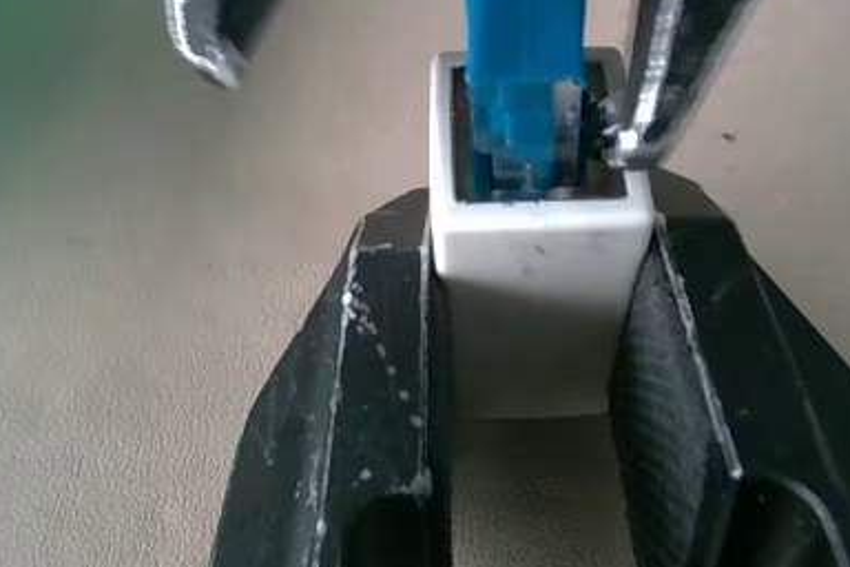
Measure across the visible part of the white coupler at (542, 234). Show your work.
Actual size ≈ 1.8 cm
Edges: (432, 234), (651, 234)
Size in pixels = 651 - 432 = 219 px
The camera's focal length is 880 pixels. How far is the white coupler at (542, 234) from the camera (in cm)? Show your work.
Distance = focal length · actual size / size in pixels = 880 · 1.8 / 219 = 7.2 cm
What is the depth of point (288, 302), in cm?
10.0
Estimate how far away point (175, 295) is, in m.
0.102
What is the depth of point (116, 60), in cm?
12.9
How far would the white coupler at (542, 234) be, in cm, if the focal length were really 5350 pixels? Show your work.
Distance = focal length · actual size / size in pixels = 5350 · 1.8 / 219 = 44.0 cm
